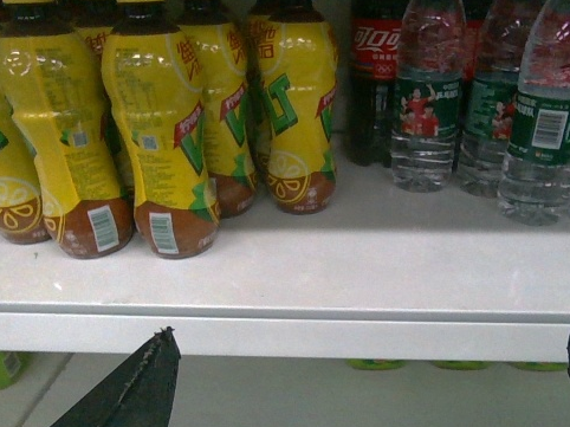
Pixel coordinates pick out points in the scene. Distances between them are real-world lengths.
Q: Work out how far the spot at pixel (228, 12) is from the spot at pixel (110, 230). Reply in plain English.
A: It comes to 20.3cm.
Q: Quick check: how far is the spot at pixel (304, 244) from the spot at pixel (271, 36)? Reply in plain English.
A: Close to 17.3cm.
Q: What's the range from the camera to the spot at pixel (228, 12)? Reply in plain English.
A: The depth is 40.7cm.
Q: Which is closer to the camera if you compare the spot at pixel (502, 308) and the spot at pixel (304, 244)? Reply in plain English.
A: Going with the spot at pixel (502, 308).
Q: How far off is the spot at pixel (271, 36) from whoever took this picture? Reply in plain English.
A: Estimated at 39.2cm.
Q: does the spot at pixel (96, 295) exceed 27cm in distance from the camera
Yes or no?
A: Yes
Q: what's the real distance the spot at pixel (319, 230) to the spot at pixel (96, 295)
Reply in plain English.
A: Roughly 19.2cm.
Q: Tell me the distance from the camera to the spot at pixel (319, 230). Reply in plain English.
A: 43.6cm, roughly.
